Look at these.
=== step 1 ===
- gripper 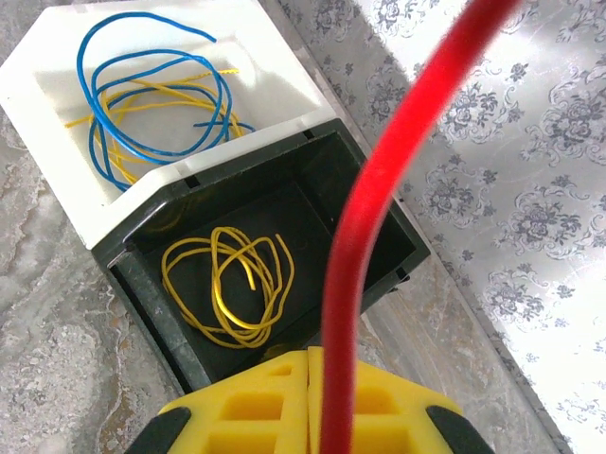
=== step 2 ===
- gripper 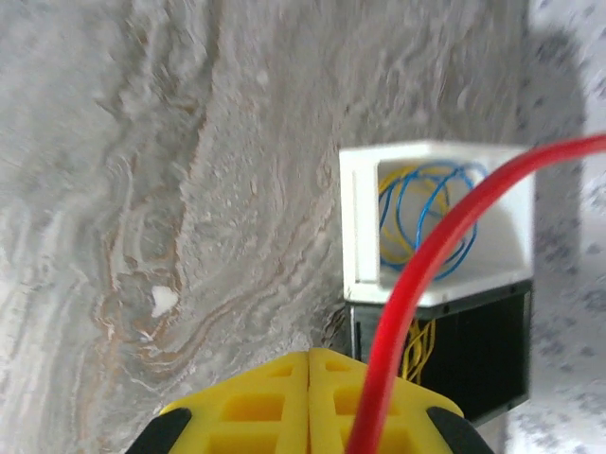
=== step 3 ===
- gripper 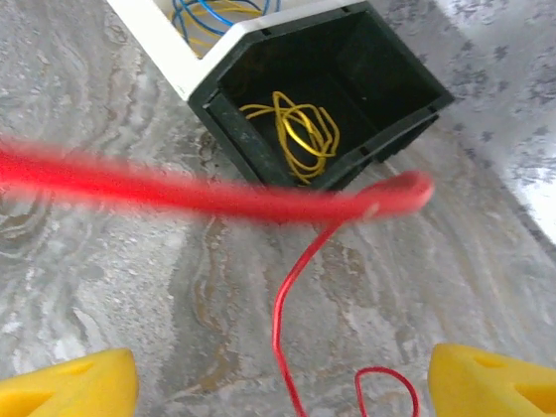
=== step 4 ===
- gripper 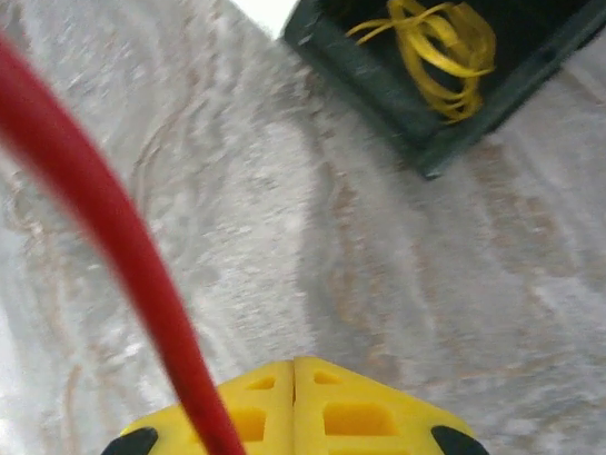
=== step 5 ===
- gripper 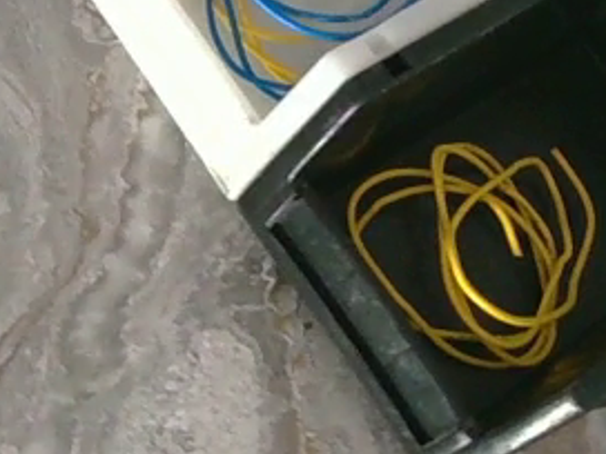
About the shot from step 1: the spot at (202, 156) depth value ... 21 cm
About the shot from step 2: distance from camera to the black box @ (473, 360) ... 39 cm
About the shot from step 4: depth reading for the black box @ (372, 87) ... 23 cm
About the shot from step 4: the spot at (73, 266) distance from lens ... 23 cm
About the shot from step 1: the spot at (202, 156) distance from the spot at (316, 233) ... 13 cm
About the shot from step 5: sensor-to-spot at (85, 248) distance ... 33 cm
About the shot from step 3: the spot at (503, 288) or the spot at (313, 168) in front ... the spot at (313, 168)
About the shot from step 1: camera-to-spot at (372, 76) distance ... 38 cm
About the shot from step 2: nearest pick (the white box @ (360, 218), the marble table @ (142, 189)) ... the marble table
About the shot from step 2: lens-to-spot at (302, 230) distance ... 31 cm
